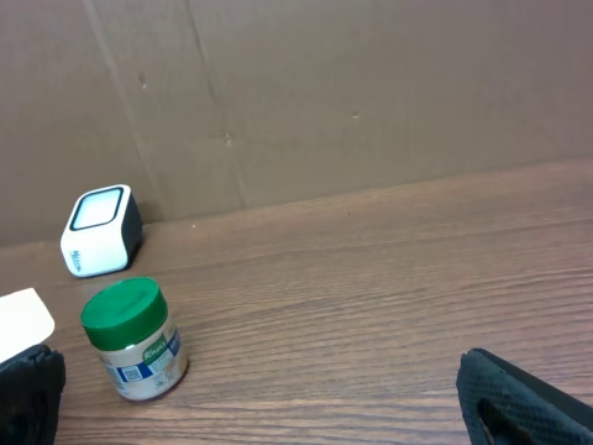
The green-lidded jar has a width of 5.9 cm.
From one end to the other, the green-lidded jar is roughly 10.1 cm.
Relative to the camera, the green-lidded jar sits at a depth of 30.2 cm.
